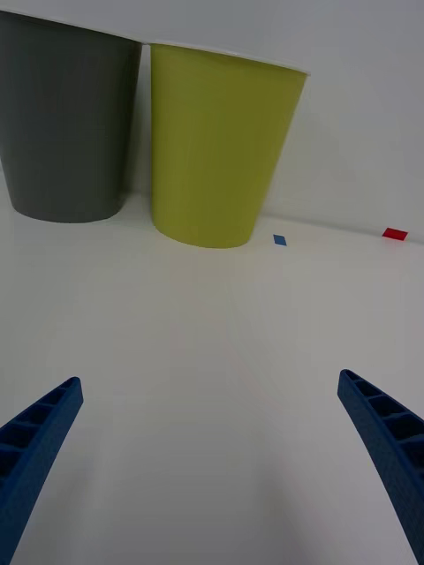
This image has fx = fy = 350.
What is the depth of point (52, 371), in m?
0.26
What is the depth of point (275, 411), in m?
0.27
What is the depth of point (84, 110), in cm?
40.4
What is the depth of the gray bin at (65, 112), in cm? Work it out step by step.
True size ≈ 22.9 cm
Edge pixels: (46, 220), (71, 26)
Apparent size = √((71 − 46)² + (220 − 26)²) = 196 px
Depth = focal length × true size / apparent size = 350 × 22.9 / 196 = 40.9 cm
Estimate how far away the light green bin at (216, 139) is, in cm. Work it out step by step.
True size ≈ 22.8 cm
Edge pixels: (189, 242), (230, 55)
Apparent size = √((230 − 189)² + (242 − 55)²) = 191 px
Depth = focal length × true size / apparent size = 350 × 22.8 / 191 = 41.8 cm
